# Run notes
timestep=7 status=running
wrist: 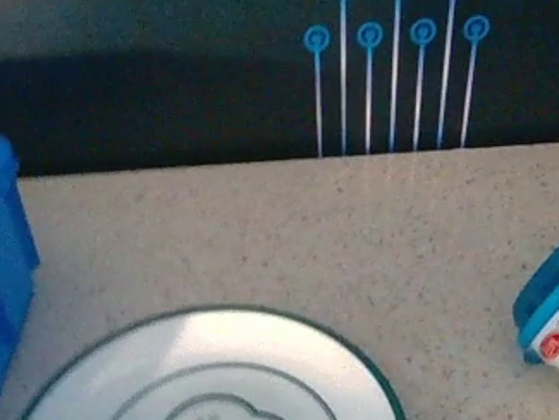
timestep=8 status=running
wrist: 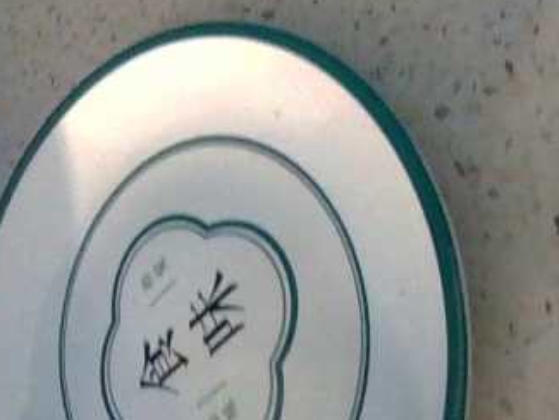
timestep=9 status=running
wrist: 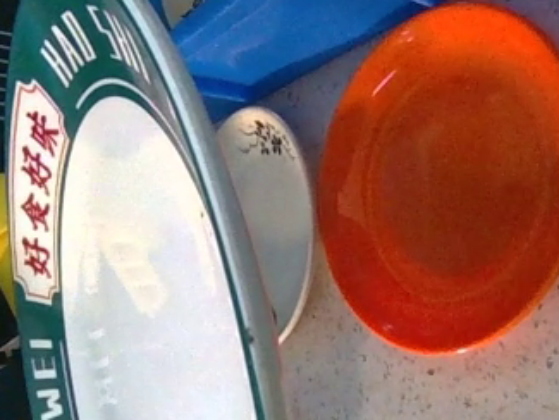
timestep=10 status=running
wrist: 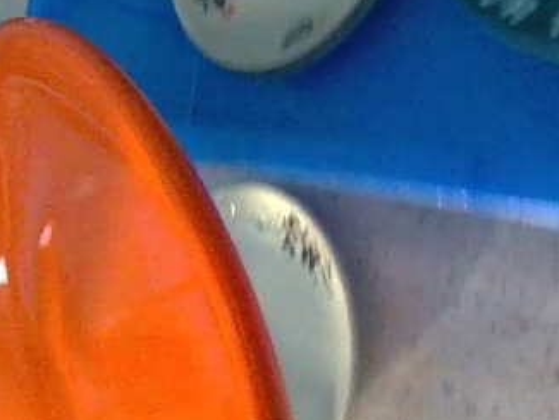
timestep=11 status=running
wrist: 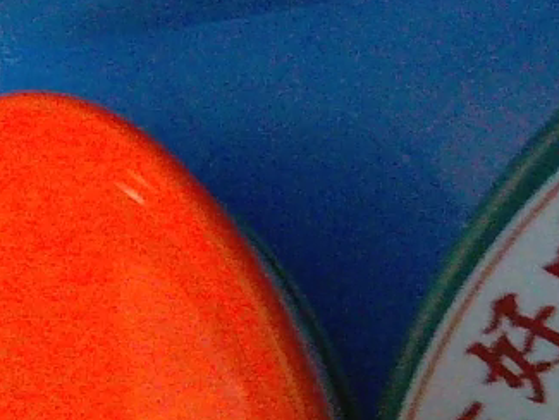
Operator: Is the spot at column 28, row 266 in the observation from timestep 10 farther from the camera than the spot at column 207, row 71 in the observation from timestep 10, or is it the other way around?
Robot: The spot at column 207, row 71 in the observation from timestep 10.
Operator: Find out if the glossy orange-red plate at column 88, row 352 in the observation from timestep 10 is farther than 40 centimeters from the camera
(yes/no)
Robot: No.
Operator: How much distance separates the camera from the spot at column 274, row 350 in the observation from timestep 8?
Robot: ~17 centimeters.
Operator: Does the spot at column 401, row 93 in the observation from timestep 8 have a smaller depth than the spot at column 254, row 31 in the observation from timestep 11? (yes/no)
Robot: No.
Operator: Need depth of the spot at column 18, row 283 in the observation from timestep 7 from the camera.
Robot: ~37 centimeters.
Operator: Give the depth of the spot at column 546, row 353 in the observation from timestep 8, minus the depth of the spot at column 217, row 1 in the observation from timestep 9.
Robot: -15 centimeters.
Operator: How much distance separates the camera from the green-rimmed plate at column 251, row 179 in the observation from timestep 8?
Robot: ~19 centimeters.
